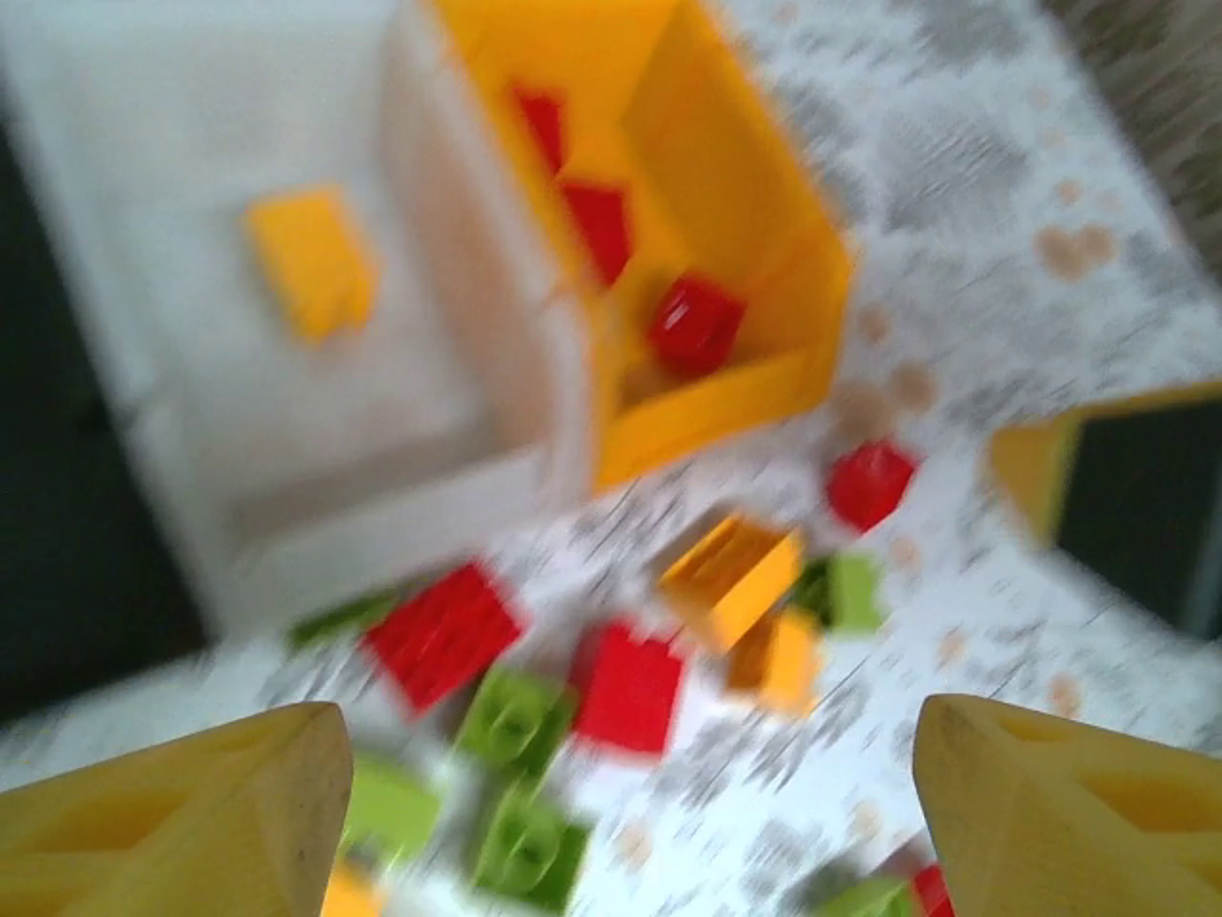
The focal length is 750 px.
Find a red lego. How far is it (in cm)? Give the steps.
Pixel: (447, 631)
Endpoints: (390, 676), (498, 596)
Apparent size = √((498 − 390)² + (676 − 596)²) = 134 px
True size ≈ 4.2 cm
Distance = focal length × true size / apparent size = 750 × 4.2 / 134 = 23.5 cm
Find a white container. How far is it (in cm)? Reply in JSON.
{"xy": [308, 476], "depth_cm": 25.8}
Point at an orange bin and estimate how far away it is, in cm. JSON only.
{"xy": [669, 123], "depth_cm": 32.8}
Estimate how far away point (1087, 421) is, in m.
0.172
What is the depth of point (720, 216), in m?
0.321
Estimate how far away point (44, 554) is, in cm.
19.0
